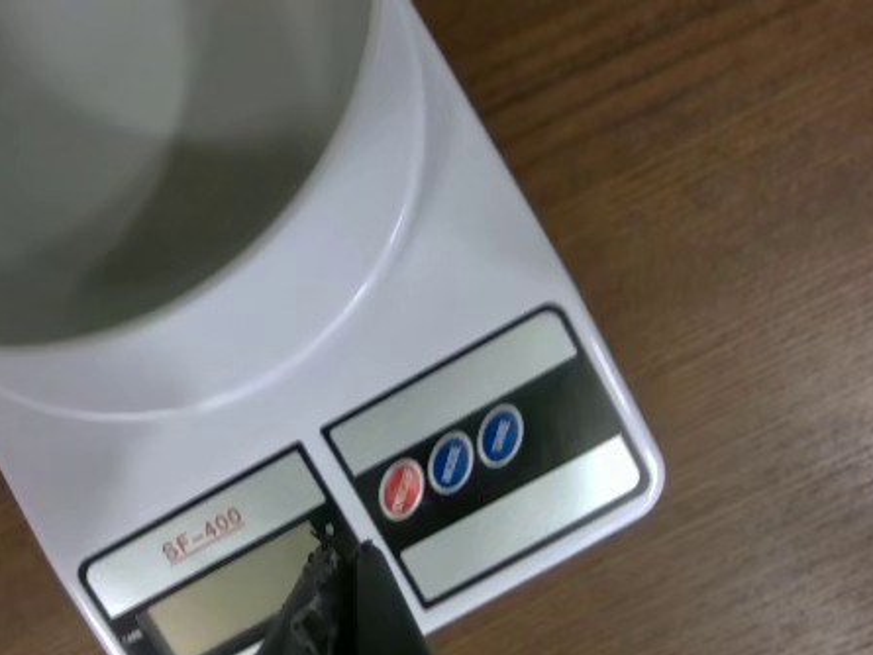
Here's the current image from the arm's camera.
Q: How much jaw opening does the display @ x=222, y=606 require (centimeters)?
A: Just about 1.8 centimeters.
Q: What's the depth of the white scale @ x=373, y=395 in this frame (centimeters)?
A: Around 16.1 centimeters.
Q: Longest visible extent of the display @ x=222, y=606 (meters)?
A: That's around 0.043 meters.
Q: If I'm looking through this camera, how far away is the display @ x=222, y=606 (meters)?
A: Maybe 0.166 meters.
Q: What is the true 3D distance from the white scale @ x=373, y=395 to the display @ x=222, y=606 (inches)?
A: I get 2.7 inches.
